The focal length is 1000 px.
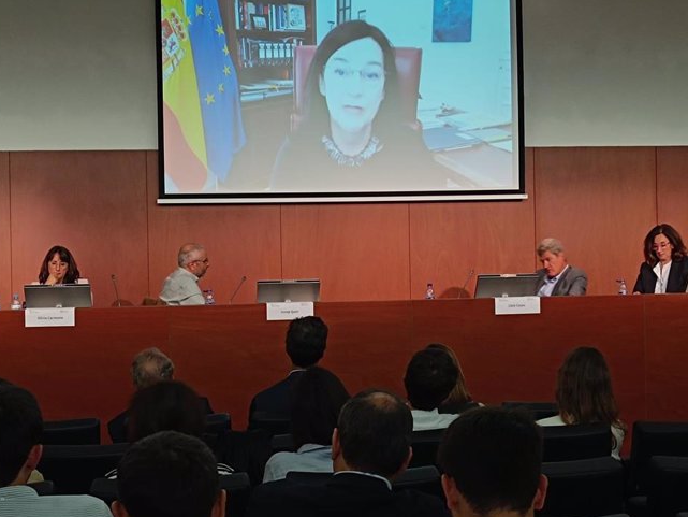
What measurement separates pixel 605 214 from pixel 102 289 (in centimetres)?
439

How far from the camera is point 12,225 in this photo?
27.1 ft

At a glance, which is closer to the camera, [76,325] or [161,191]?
[76,325]

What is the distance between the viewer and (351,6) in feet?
27.8

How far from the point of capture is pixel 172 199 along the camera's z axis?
833cm

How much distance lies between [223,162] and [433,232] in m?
1.87

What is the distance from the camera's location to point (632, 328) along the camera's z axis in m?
6.39

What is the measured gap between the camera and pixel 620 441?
12.8 ft

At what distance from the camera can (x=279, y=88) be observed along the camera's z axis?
844 cm

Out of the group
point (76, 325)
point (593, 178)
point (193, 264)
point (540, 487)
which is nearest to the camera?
point (540, 487)

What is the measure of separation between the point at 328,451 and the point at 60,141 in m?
6.02

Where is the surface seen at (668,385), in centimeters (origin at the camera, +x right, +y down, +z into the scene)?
(205, 80, 636)

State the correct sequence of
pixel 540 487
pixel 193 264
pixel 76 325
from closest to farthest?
pixel 540 487, pixel 76 325, pixel 193 264

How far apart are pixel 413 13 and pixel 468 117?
100 cm

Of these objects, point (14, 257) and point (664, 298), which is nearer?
point (664, 298)

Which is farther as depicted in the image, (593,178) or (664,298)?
(593,178)

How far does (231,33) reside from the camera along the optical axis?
27.5 feet

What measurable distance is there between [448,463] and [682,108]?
26.1 ft

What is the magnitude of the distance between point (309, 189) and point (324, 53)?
1155 millimetres

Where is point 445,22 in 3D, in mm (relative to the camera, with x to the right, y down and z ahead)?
(869, -2013, 8562)

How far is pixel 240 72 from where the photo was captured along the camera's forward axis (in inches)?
330

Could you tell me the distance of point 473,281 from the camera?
8.63 meters

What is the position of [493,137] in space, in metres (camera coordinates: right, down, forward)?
(1.28, -1.04, 8.61)
